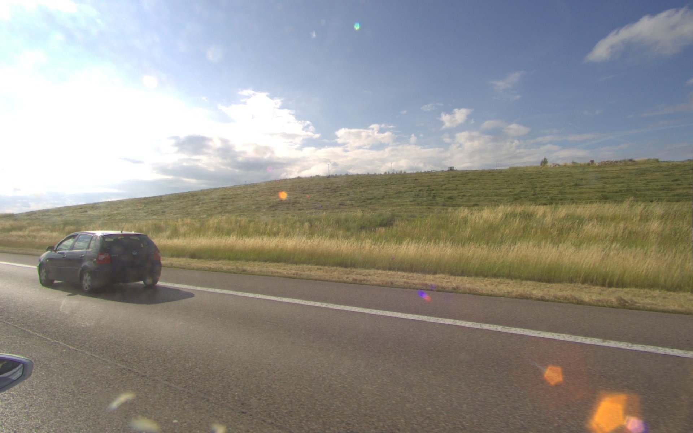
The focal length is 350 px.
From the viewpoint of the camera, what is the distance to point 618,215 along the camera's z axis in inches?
900

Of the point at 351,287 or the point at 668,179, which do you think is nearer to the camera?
the point at 351,287

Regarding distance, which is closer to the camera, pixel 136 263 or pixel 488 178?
pixel 136 263

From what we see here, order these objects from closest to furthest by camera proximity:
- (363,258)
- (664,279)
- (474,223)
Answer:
(664,279)
(363,258)
(474,223)

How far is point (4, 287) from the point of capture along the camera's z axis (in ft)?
29.5

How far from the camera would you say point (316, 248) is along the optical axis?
15.7 meters

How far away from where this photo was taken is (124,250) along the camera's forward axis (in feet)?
26.7

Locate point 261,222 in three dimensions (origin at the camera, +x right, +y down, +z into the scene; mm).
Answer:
(-8810, -114, 36625)

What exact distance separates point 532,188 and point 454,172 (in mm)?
31312

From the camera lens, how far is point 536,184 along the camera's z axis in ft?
154

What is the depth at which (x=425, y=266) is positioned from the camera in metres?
12.6

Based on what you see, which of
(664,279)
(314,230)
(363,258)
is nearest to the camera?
(664,279)

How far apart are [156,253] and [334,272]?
5652mm

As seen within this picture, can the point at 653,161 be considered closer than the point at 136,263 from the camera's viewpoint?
No

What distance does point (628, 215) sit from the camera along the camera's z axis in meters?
22.8

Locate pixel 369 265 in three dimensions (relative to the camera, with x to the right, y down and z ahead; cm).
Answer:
(87, 154, 1345)

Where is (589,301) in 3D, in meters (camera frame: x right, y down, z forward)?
(4.99, 1.54, 7.28)

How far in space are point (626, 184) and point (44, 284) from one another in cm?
4769

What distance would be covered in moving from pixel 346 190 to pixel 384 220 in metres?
34.5

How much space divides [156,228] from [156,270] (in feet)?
111

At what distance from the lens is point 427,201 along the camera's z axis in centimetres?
4118

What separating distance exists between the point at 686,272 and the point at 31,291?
1682cm

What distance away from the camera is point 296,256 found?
1539 cm
